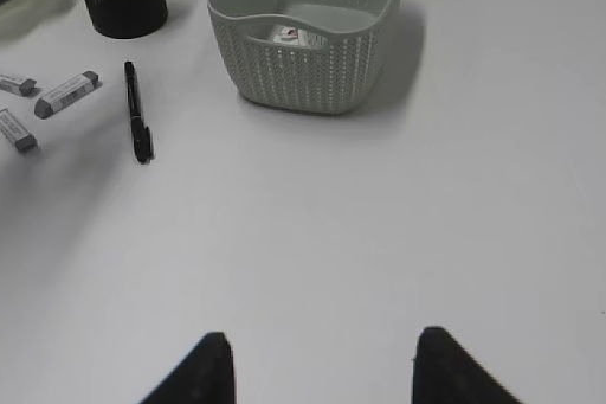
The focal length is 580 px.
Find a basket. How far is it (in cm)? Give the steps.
Location: (300, 47)
Edge pixels: (220, 50), (386, 50)
Apparent span = 386 - 220 = 166 px
Physical span: about 13.8 cm
Depth = focal length * physical span / apparent span = 580 * 13.8 / 166 = 48.2 cm
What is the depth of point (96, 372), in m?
0.363
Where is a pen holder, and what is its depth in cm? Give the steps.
Location: (123, 12)
Edge pixels: (89, 13), (167, 13)
Apparent span = 167 - 89 = 78 px
Physical span: about 7.5 cm
Depth = focal length * physical span / apparent span = 580 * 7.5 / 78 = 55.8 cm
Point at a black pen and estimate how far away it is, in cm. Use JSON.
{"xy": [142, 136], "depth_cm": 48.7}
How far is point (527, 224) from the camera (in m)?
0.436
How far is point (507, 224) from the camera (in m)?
0.436
